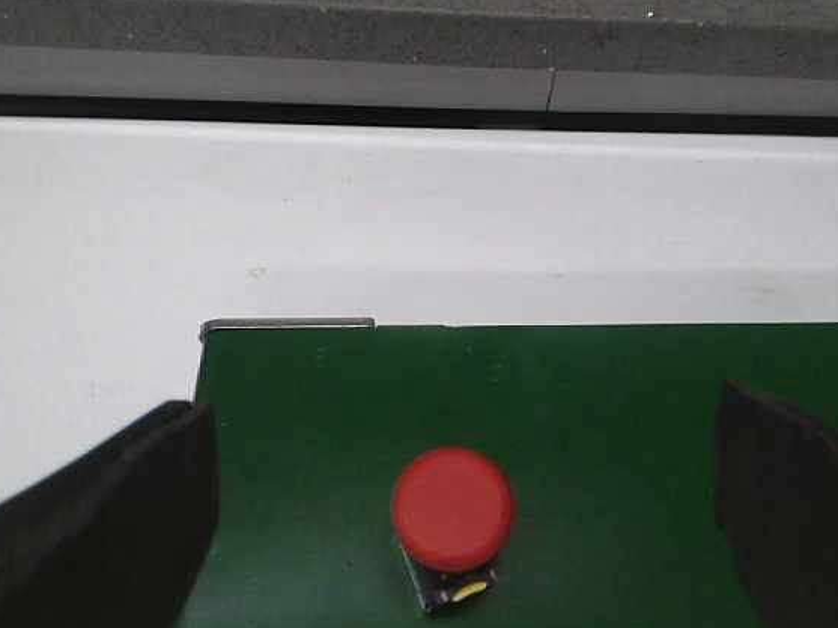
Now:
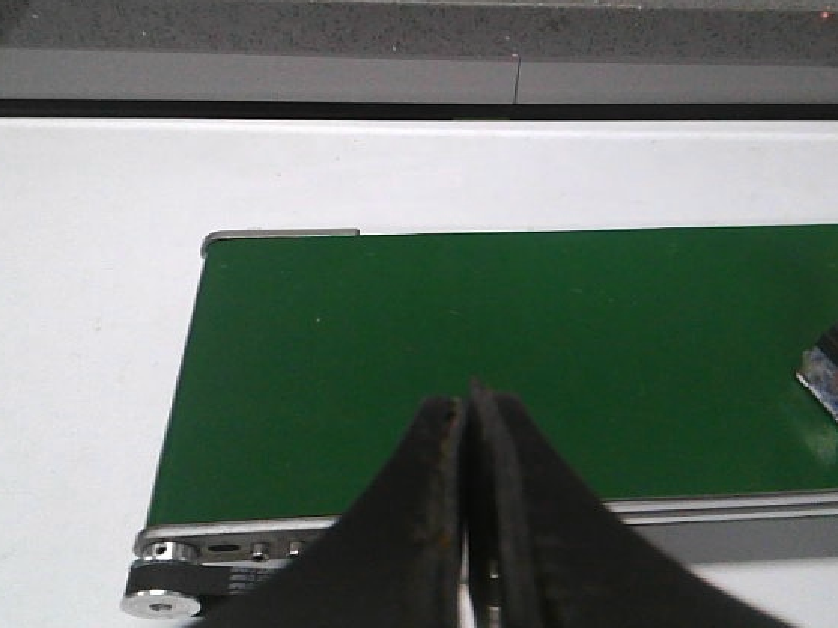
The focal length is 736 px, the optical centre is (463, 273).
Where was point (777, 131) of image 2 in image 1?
out of view
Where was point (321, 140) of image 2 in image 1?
[331, 153]
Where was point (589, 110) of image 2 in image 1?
[629, 120]
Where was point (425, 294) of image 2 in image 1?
[446, 407]
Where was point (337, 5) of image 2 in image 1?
[351, 13]
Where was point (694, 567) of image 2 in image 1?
out of view
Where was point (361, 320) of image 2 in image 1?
[376, 440]
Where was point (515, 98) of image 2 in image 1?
[547, 106]
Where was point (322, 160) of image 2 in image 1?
[333, 179]
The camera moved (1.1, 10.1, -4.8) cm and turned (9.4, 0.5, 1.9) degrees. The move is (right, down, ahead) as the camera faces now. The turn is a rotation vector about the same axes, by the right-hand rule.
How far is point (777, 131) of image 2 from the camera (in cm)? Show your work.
In image 1: out of view, so can't triangulate
Estimated depth ≈ 56.6 cm
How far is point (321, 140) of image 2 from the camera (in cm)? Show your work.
In image 1: (331, 153)
Lens distortion: small
Without the rotation = (331, 153) rotated by (-9.4, -0.5, -1.9) degrees = (324, 279)
Shift in y = 279 − 140 = 139 px
Pixels from centre = 279 − 273 = 6 px
Depth = (focal length × move down − pixels from centre × move ahead) ÷ shift = (736 × 10.1 − 6 × (-4.8)) ÷ 139 = (7433.6 − (-28.8)) ÷ 139 = 7462.4 ÷ 139 = 53.7 cm
